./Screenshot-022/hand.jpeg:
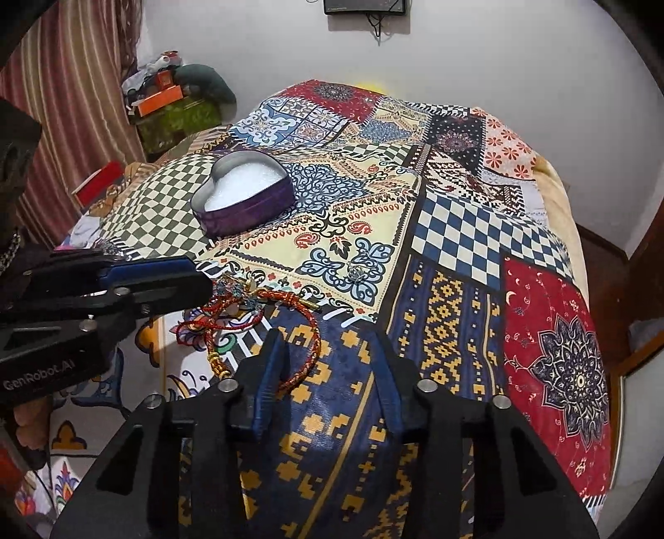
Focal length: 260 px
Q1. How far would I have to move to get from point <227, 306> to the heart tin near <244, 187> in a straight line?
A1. 5.7 inches

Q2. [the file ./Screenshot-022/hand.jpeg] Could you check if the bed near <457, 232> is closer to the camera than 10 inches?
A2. yes

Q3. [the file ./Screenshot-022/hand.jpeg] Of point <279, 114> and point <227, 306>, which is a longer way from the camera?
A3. point <279, 114>

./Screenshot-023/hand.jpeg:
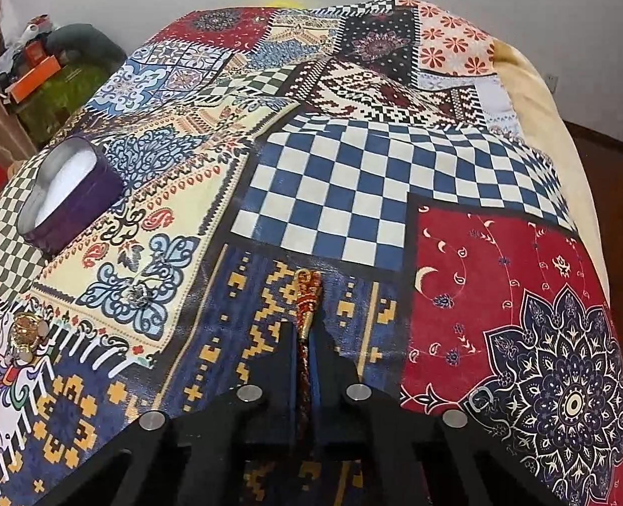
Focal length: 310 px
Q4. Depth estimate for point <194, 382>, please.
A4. 4.1 inches

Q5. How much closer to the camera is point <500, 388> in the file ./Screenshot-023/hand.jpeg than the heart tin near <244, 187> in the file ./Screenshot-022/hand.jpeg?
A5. 5.2 inches

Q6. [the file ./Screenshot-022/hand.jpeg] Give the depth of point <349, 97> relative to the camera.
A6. 22.1 inches

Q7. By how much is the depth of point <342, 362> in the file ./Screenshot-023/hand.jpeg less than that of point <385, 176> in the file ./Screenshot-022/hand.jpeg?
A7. 6.7 inches

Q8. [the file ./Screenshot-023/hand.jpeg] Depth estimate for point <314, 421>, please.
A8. 2.8 inches

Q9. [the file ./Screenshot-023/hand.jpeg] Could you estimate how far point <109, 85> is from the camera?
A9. 14.9 inches

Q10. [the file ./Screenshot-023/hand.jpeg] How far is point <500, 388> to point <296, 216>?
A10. 5.0 inches

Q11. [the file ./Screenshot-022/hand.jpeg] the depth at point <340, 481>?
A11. 2.9 inches

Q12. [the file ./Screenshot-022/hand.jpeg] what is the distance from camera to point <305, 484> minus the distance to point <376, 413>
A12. -1.1 inches

